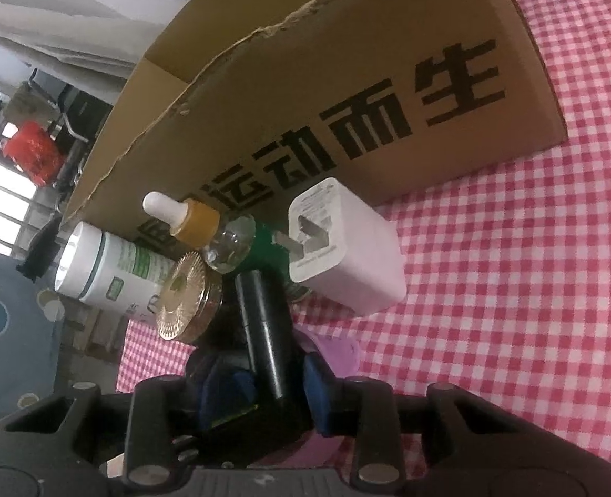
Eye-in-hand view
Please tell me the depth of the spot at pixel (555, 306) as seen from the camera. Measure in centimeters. 12.2 cm
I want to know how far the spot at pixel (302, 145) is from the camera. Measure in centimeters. 16.3 cm
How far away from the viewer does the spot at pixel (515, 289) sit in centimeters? 13.7 cm
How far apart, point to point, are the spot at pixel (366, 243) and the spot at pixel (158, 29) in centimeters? 129.1 cm
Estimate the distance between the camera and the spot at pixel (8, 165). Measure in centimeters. 179.6 cm
